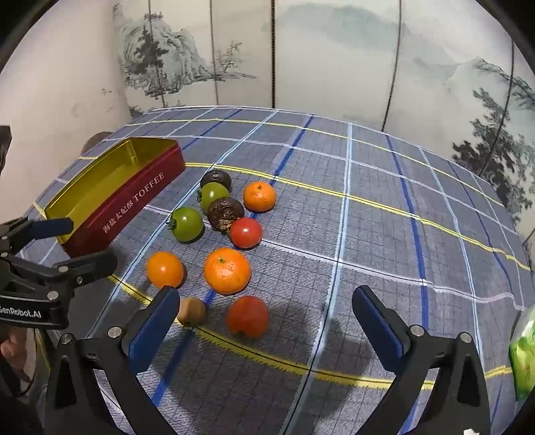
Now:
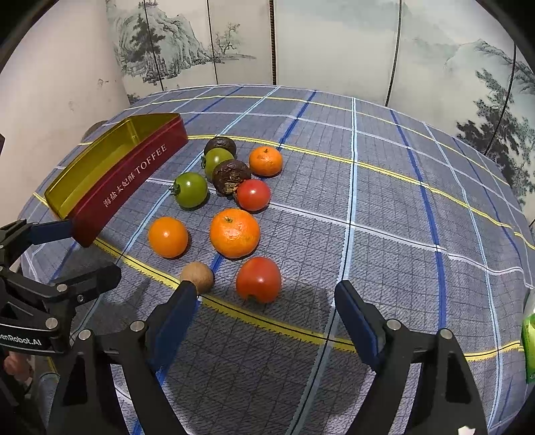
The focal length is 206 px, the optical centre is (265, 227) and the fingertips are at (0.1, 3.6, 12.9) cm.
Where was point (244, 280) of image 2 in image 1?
[235, 315]
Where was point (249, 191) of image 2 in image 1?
[242, 230]
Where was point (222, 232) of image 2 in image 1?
[215, 272]
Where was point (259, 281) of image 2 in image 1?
[249, 317]
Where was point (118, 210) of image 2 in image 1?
[117, 235]
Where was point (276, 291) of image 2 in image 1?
[264, 326]
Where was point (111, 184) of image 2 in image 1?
[110, 210]
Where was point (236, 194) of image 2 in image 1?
[229, 231]
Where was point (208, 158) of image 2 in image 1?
[204, 192]
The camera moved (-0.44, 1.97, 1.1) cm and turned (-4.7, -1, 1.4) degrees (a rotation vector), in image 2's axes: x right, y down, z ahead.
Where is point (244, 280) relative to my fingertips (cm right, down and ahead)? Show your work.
In image 1: (235, 315)
Lens distortion: too large to triangulate
Depth by eye: about 13.3 cm
Right of the camera = (x - centre x) * depth / focal length = (244 - 265) * 13.3 / 206 = -1.4 cm
Down from the camera = (y - centre y) * depth / focal length = (280 - 227) * 13.3 / 206 = 3.4 cm
From the fingertips = (right, down, depth) - fingertips = (-1.4, 3.4, 13.3) - (0.1, 3.6, 12.9) = (-1.5, -0.2, 0.4) cm
Between the fingers? yes
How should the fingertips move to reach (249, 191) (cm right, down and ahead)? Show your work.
In image 1: (242, 230)
Lens distortion: small
Without the rotation = (242, 230) rotated by (4.7, 1, -1.4) degrees = (245, 214)
Shift in y = 214 - 191 = 23 px
Pixels from centre = 214 - 227 = -13 px
Depth = (focal length * move down - pixels from centre * move ahead) / shift = (206 * 1.97 - (-13) * 1.1) / 23 = (405.82 - (-14.3)) / 23 = 420.12 / 23 = 18.3 cm
Right of the camera = (x - centre x) * depth / focal length = (249 - 265) * 18.3 / 206 = -1.4 cm
Down from the camera = (y - centre y) * depth / focal length = (191 - 227) * 18.3 / 206 = -3.2 cm
From the fingertips = (right, down, depth) - fingertips = (-1.4, -3.2, 18.3) - (0.1, 3.6, 12.9) = (-1.5, -6.8, 5.4) cm
Between the fingers? no
